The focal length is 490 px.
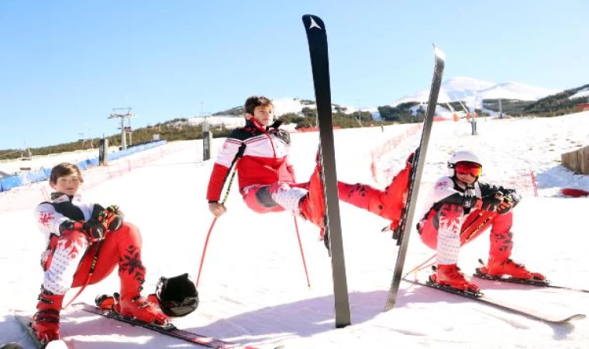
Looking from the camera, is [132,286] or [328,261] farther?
[328,261]

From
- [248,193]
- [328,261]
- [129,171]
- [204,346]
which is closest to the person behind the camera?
[204,346]

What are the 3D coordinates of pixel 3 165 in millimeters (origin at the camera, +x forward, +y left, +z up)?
(36281, 21652, 663)

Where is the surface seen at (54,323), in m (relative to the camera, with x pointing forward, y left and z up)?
(3.07, 1.51, -0.93)

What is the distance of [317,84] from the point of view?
2740 millimetres

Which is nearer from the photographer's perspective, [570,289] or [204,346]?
[204,346]

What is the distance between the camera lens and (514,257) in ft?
17.4

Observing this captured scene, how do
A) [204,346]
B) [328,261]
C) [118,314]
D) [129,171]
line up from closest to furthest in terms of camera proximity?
[204,346] → [118,314] → [328,261] → [129,171]

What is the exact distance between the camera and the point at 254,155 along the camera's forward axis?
4.51 metres

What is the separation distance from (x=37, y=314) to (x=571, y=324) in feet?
10.9

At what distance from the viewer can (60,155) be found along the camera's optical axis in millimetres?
41469

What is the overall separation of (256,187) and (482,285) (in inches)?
85.1

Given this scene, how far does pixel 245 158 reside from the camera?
4.54 meters

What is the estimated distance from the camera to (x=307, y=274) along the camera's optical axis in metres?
4.50

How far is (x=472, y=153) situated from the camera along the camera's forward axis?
4.13 metres

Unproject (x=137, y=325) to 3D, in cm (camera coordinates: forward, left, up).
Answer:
(337, 108, -104)

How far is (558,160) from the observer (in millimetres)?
21203

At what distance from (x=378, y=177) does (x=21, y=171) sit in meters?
24.1

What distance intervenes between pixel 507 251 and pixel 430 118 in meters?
1.69

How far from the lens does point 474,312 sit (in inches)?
134

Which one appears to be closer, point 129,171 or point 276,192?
point 276,192

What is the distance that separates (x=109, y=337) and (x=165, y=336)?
1.27 ft

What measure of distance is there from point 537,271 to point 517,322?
5.90ft
